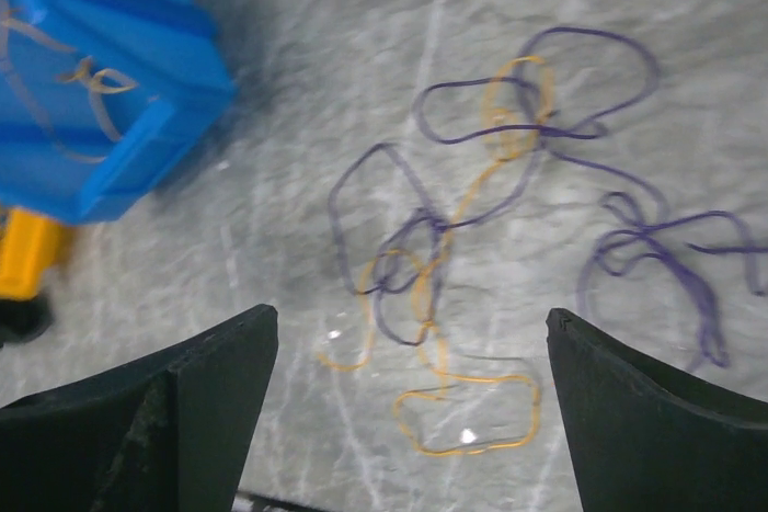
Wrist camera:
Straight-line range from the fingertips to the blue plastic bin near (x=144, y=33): 0.24 m.
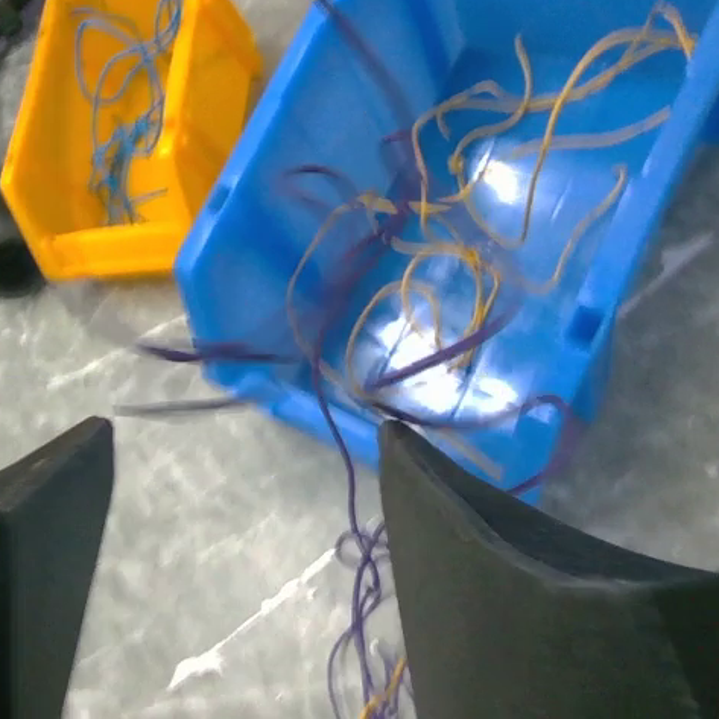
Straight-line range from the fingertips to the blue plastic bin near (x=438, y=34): 0.27 m.
